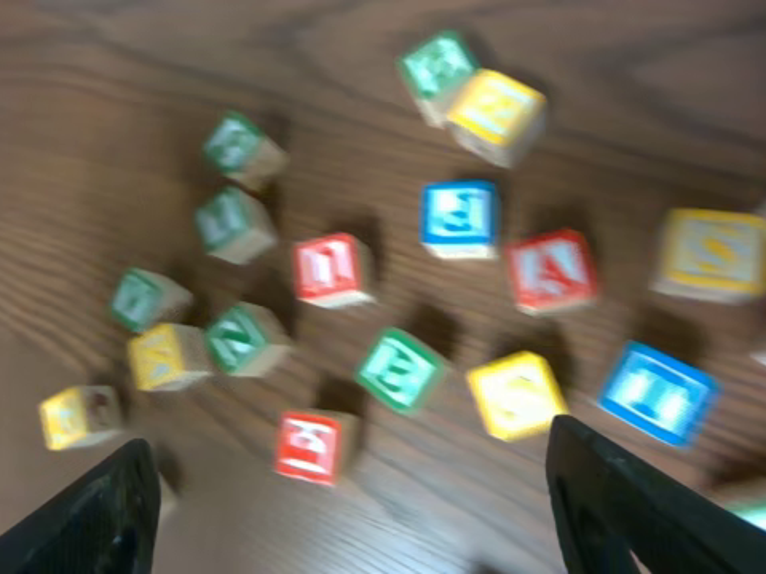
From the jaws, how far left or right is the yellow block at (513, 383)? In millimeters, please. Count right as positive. 74
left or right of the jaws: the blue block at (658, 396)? right
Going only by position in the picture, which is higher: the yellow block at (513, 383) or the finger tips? the yellow block at (513, 383)
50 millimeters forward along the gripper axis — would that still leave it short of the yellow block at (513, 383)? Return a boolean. true
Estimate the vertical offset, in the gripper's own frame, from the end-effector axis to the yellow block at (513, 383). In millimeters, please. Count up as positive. -58
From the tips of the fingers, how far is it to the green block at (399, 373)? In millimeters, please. 146
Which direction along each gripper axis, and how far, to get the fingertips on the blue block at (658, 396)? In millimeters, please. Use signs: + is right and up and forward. 124, -50, 92
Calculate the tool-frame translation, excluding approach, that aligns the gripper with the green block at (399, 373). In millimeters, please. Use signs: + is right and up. 28, -65
